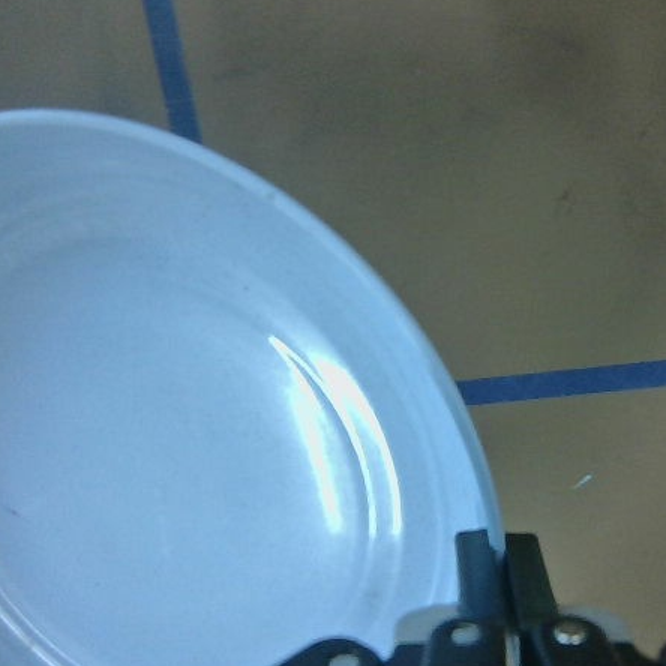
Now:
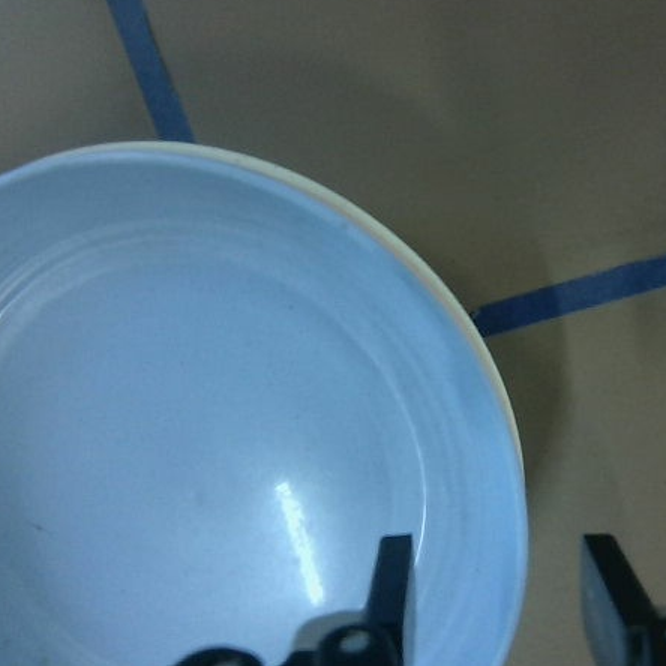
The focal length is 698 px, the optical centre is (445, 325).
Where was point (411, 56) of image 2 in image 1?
out of view
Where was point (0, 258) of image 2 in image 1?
out of view
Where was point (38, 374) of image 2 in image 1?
out of view
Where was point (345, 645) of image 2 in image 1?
on the gripper
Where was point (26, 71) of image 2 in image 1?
out of view
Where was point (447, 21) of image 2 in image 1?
out of view
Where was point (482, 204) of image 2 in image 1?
out of view
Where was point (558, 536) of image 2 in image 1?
out of view
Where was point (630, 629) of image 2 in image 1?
on the gripper
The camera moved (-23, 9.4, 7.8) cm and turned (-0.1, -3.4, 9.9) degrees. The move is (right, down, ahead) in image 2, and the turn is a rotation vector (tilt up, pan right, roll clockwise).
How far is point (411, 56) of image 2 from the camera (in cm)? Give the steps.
Match in image 1: out of view, so can't triangulate
Depth: about 19.5 cm
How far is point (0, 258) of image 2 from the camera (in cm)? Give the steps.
Match in image 1: out of view, so can't triangulate
Depth: about 19.9 cm
